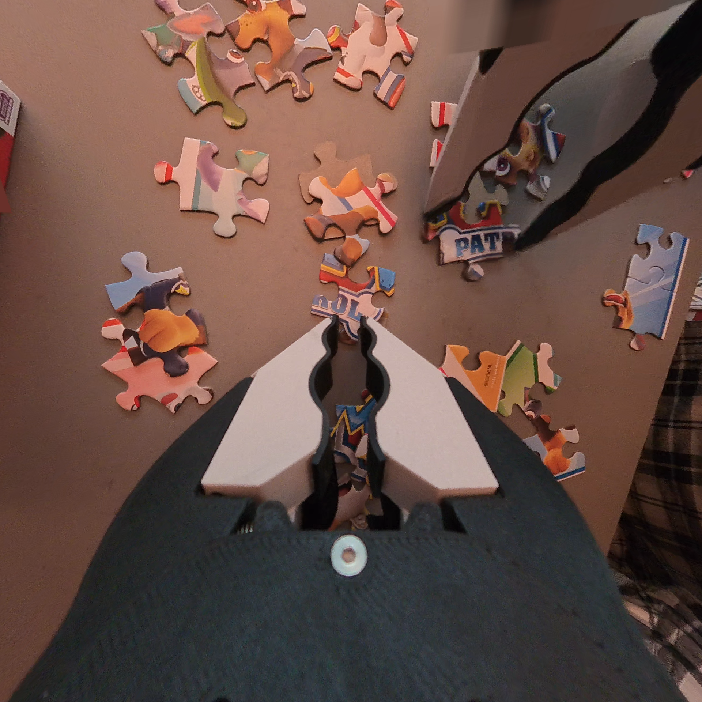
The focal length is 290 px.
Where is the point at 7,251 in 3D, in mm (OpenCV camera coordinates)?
(-148, -43, 127)

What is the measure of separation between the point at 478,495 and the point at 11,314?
19.3 cm

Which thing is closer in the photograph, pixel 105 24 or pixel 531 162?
pixel 105 24

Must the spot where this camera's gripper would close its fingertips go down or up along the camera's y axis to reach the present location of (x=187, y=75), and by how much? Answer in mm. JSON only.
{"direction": "up", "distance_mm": 112}

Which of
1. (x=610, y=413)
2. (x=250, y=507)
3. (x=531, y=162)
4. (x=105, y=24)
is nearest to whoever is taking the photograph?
(x=250, y=507)

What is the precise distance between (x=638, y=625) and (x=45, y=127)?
1.321ft

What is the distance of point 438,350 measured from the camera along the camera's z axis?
0.167 m

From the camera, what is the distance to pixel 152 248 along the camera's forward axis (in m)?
0.138

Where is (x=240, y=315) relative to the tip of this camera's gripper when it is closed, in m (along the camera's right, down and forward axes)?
(-0.055, -0.002, -0.005)

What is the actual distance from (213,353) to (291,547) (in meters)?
0.116

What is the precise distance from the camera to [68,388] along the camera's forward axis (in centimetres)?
13.4

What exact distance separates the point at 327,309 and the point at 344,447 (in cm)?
7.4

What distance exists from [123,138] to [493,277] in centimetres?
19.6

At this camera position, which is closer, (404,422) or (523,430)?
(404,422)

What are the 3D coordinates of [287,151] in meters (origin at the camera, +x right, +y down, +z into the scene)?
(-0.032, -0.099, 0.146)

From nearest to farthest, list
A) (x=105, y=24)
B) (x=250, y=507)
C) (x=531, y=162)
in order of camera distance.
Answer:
(x=250, y=507)
(x=105, y=24)
(x=531, y=162)

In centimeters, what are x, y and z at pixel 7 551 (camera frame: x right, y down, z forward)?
(-15.6, 9.1, 13.3)

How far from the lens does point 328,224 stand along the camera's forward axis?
0.149m

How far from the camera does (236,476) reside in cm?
6.5

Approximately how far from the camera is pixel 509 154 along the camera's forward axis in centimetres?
16.5

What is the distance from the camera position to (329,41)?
0.476 ft

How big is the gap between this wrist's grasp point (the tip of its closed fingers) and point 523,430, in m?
0.125

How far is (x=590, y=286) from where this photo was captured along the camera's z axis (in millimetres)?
180

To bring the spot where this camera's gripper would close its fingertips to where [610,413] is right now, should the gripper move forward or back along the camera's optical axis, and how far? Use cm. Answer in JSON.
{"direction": "forward", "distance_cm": 3.6}

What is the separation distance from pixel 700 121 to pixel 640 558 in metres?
0.408

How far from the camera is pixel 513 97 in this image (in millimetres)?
99

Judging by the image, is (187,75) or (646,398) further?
(646,398)
